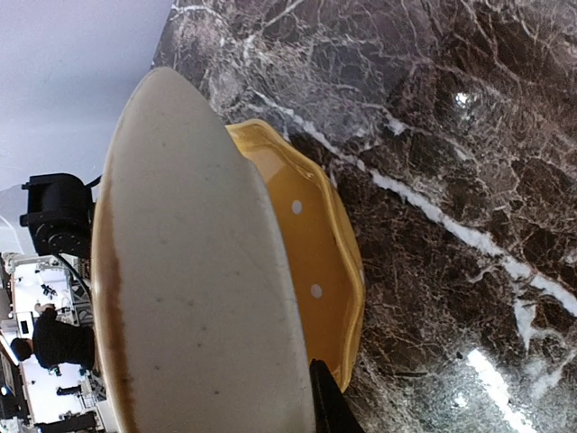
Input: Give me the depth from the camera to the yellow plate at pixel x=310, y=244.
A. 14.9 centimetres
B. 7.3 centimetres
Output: A
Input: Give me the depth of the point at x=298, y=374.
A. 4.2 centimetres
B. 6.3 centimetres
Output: B
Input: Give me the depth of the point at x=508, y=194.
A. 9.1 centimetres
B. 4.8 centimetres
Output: A
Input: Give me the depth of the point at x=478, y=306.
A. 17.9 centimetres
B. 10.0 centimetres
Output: B
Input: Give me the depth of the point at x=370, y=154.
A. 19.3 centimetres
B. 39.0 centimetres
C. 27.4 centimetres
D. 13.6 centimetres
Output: D
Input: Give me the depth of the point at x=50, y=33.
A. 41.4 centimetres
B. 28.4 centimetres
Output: B
